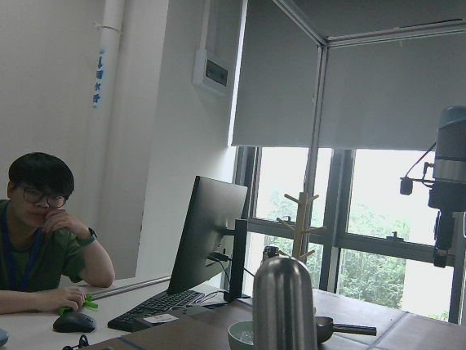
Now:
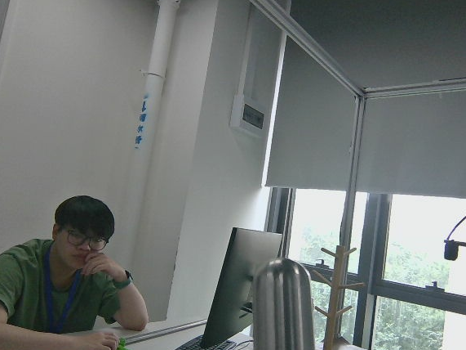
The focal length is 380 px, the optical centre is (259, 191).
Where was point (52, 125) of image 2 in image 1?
[0, 82]
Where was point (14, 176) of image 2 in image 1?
out of view
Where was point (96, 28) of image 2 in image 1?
out of view
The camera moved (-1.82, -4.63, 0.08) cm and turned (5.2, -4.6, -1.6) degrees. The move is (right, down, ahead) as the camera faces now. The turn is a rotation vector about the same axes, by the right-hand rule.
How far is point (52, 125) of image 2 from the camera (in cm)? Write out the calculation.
Match in image 1: (0, 82)
Lens distortion: small
Without the rotation = (0, 82) rotated by (-5.2, 4.6, 1.6) degrees = (50, 117)
Parallax in y = 117 − 125 = -8 px, too small to triangulate
Depth by eye ≈ 201.3 cm
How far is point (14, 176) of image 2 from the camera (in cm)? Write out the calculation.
Match in image 1: out of view, so can't triangulate
Depth by eye ≈ 185.9 cm
